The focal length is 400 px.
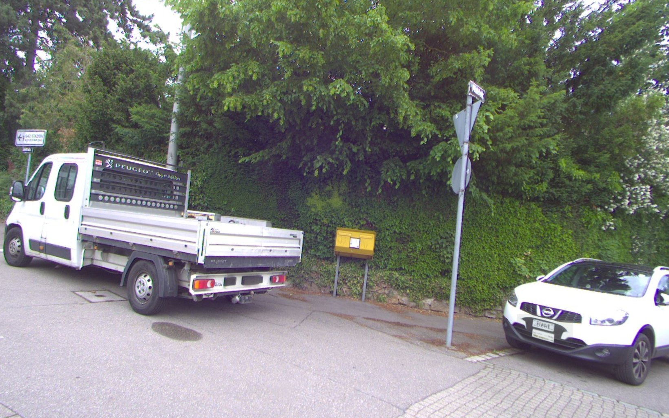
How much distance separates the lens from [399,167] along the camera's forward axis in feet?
27.3

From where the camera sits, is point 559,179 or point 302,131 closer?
point 302,131

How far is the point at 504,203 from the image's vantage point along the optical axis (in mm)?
9100

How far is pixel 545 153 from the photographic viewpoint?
907 cm

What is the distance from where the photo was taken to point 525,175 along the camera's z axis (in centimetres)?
859

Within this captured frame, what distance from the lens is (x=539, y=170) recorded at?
8.92 metres

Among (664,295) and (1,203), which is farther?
(1,203)

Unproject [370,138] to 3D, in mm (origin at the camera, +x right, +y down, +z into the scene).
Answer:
(670, -1271, 7688)

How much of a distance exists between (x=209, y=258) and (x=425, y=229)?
540 centimetres

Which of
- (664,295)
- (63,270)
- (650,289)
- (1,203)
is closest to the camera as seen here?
(664,295)

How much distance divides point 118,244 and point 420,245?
5978mm

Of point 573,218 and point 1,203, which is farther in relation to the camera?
point 1,203

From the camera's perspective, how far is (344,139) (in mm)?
8637

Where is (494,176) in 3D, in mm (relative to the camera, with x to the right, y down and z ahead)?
(3332, -652, 8631)

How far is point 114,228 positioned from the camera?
5.67 meters

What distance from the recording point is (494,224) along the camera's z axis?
9033mm

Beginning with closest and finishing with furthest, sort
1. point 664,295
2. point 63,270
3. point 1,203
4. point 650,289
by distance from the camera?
point 664,295 → point 650,289 → point 63,270 → point 1,203

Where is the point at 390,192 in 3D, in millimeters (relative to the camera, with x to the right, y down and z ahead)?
(1238, -354, 9105)

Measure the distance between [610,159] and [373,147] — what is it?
5.69m

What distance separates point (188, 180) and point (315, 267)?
3292 mm

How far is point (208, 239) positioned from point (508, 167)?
6925 millimetres

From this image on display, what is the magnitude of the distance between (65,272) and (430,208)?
24.7 ft

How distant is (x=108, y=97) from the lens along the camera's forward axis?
10.5 metres
